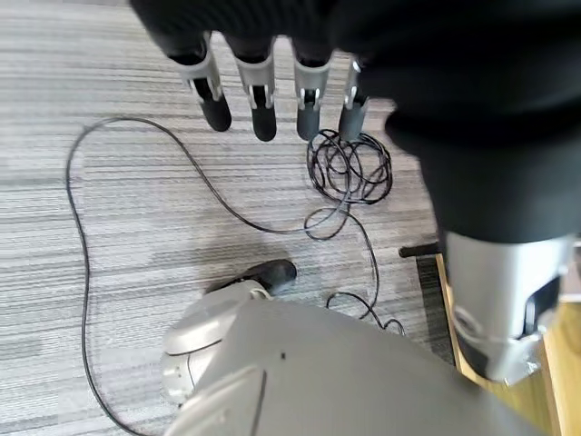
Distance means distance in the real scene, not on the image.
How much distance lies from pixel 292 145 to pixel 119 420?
1.859ft

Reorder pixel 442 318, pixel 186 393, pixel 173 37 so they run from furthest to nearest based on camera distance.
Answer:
pixel 442 318 > pixel 186 393 > pixel 173 37

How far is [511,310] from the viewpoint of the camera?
2.37 inches

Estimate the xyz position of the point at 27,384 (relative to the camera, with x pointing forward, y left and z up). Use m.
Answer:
(0.415, 0.414, -0.260)

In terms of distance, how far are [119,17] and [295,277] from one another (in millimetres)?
617

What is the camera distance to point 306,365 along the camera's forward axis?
0.370 feet

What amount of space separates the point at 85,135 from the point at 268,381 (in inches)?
22.37

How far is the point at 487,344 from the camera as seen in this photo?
0.072 m

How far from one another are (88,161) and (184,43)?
53.1cm

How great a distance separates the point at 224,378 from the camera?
0.121 metres

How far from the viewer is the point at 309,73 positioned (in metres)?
0.110

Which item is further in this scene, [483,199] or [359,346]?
[359,346]

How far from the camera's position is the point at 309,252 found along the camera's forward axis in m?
0.551

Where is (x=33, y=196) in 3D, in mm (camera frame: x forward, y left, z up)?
(457, 438, 33)

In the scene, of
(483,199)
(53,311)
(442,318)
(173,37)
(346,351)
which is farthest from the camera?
(442,318)

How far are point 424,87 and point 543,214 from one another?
0.029 meters

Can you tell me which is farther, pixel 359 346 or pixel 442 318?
pixel 442 318

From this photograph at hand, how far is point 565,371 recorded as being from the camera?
0.355 metres

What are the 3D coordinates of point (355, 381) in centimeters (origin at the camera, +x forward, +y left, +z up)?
(10.0, -2.2, -6.0)

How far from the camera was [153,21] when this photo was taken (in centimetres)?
6.8

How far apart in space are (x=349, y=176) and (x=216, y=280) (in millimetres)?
347

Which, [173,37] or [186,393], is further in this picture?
[186,393]

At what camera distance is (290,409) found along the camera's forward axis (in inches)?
3.70
